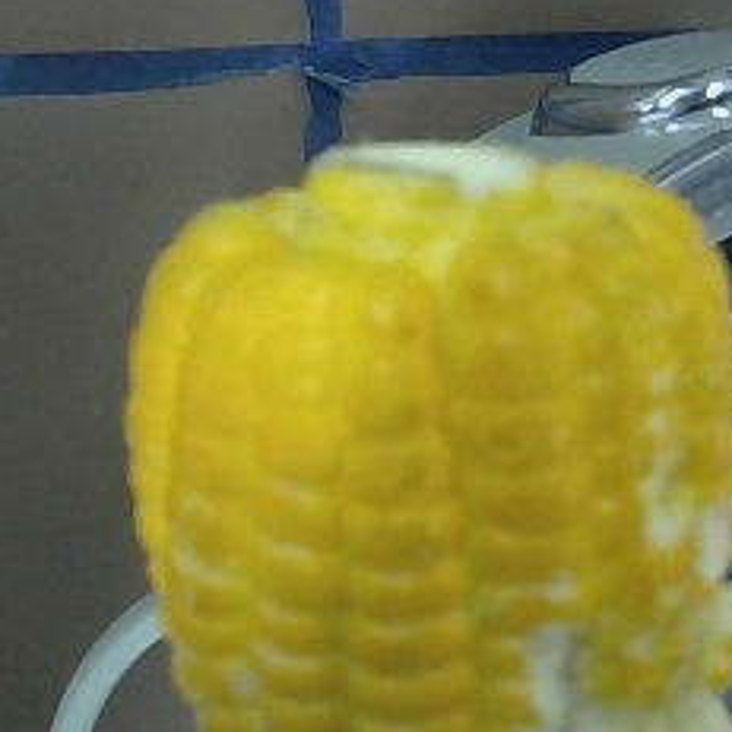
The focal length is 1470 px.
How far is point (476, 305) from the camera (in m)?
0.110
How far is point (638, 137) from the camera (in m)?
0.252
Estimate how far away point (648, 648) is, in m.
0.115
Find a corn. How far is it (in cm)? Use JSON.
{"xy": [435, 378], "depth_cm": 10.8}
